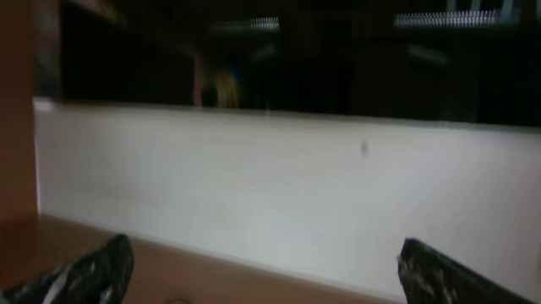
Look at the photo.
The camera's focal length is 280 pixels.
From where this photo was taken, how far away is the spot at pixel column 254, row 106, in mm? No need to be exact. about 727 mm
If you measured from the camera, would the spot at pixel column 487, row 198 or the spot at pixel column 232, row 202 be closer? the spot at pixel column 487, row 198
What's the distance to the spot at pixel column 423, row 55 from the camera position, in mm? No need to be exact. about 606 mm
